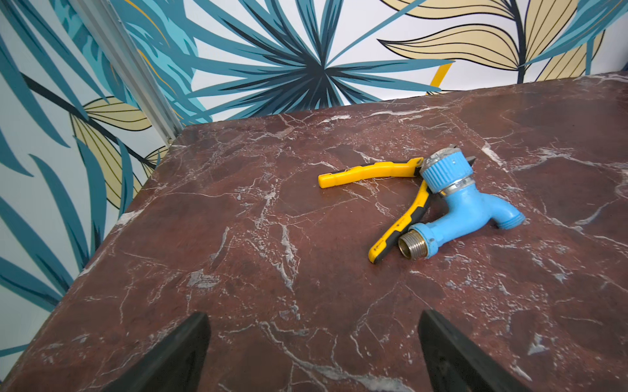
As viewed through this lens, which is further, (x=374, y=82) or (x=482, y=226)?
(x=374, y=82)

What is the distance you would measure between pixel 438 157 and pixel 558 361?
15.0 centimetres

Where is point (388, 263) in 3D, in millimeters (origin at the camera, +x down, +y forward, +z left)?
(57, 195, -66)

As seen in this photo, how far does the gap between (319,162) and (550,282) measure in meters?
0.241

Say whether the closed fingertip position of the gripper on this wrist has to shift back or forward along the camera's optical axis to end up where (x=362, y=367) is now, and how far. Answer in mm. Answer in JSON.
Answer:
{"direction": "forward", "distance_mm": 55}

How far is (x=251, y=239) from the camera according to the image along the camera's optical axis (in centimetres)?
23.1

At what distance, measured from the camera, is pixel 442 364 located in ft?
0.264

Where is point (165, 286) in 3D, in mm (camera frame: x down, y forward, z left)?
(82, 208, 140)

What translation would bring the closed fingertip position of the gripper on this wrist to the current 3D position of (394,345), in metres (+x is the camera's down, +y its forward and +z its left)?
(0.050, 0.061, -0.057)

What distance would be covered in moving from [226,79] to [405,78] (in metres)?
0.319

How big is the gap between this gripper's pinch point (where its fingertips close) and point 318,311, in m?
0.090

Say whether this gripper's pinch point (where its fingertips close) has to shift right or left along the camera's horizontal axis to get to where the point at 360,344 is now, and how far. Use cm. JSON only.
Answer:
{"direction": "right", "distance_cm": 3.4}

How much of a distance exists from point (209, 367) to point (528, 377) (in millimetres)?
213

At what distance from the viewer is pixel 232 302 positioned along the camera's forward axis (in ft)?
0.625

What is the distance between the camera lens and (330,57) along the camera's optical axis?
1.214 ft

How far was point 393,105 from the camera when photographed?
371 millimetres

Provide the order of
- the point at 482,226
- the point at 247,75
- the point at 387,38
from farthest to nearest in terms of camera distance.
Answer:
the point at 247,75 → the point at 387,38 → the point at 482,226

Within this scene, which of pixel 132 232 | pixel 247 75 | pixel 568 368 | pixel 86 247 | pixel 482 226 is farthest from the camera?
pixel 247 75

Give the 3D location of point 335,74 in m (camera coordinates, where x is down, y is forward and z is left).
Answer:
(-0.198, 0.388, -0.038)

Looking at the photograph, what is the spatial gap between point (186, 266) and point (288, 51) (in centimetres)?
33.6

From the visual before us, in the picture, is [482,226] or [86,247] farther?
[86,247]

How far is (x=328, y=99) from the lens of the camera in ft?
1.363

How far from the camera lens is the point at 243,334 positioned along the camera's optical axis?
0.567 ft

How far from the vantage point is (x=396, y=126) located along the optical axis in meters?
0.331

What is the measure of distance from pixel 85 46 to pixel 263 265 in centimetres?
39.7

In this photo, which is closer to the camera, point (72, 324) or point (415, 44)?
point (72, 324)

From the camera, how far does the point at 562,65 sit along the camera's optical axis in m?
0.378
